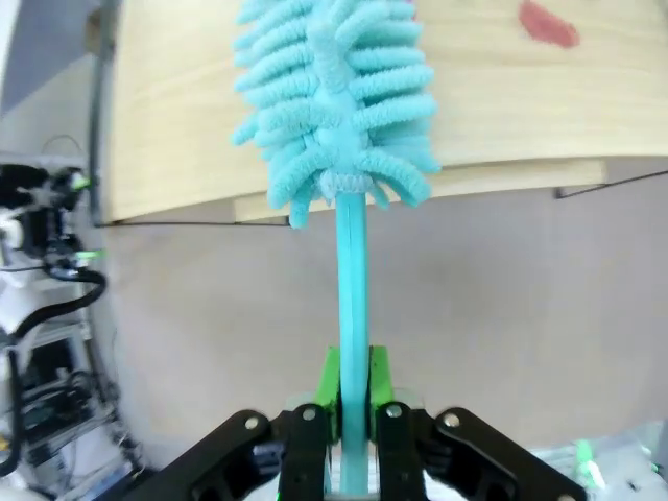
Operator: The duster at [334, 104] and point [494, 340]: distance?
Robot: 488 mm or so.
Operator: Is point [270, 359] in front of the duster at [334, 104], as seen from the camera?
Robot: No
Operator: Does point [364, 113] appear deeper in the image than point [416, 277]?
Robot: No
